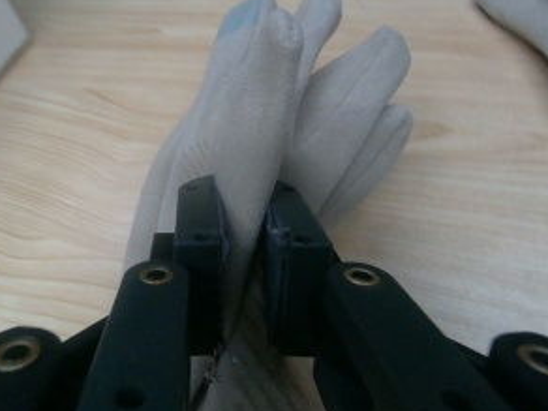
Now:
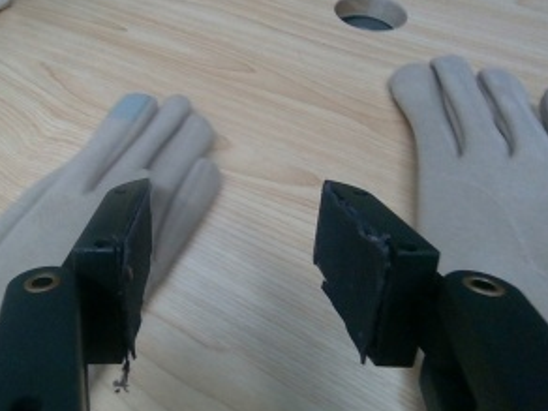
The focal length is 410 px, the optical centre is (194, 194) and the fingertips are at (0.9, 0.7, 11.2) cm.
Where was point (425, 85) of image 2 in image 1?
out of view
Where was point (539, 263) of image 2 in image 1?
out of view
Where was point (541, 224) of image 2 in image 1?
out of view
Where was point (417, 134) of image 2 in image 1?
[542, 45]
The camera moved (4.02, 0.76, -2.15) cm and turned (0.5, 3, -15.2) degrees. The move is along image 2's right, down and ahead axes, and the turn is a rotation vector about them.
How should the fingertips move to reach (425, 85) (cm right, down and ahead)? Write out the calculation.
Match in image 1: out of view, so can't triangulate
Depth by eye ≈ 22.6 cm
Right of the camera = (x − centre x) × depth ÷ focal length = (425 − 194) × 22.6 ÷ 410 = 12.7 cm
Down from the camera = (y − centre y) × depth ÷ focal length = (85 − 194) × 22.6 ÷ 410 = -6.0 cm
Offset = (right, down, depth) − fingertips = (12.7, -6.0, 22.6) − (0.9, 0.7, 11.2) = (11.8, -6.7, 11.4) cm
Between the fingers? no
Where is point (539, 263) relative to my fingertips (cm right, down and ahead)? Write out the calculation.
Match in image 1: out of view, so can't triangulate
Depth by eye ≈ 15.5 cm
Right of the camera ≈ 13.2 cm
Down from the camera ≈ 2.6 cm
Offset = (right, down, depth) − fingertips = (13.2, 2.6, 15.5) − (0.9, 0.7, 11.2) = (12.3, 1.9, 4.3) cm
Between the fingers? no
